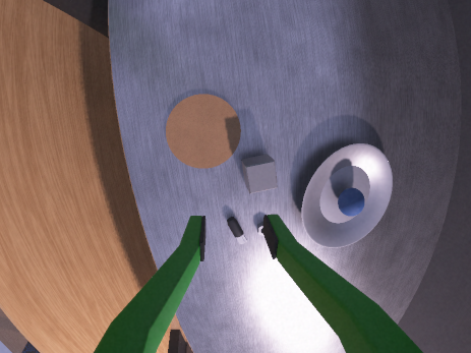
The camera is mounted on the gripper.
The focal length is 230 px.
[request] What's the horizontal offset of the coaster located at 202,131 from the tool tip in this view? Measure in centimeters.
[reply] 2.7 centimeters left
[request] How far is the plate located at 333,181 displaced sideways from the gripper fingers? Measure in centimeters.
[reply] 16.3 centimeters right
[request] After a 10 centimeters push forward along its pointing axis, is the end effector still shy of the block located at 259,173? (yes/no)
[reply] yes
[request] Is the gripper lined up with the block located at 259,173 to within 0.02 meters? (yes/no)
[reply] no
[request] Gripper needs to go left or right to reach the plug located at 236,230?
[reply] right
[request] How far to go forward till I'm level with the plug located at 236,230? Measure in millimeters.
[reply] 169 millimeters
